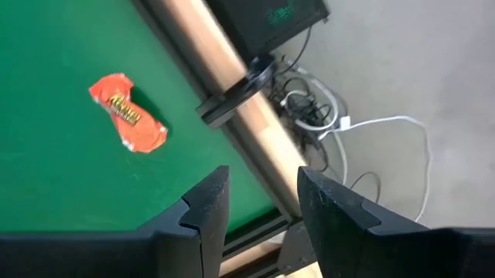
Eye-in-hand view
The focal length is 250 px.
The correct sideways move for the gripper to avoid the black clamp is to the right.
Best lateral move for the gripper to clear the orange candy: right.
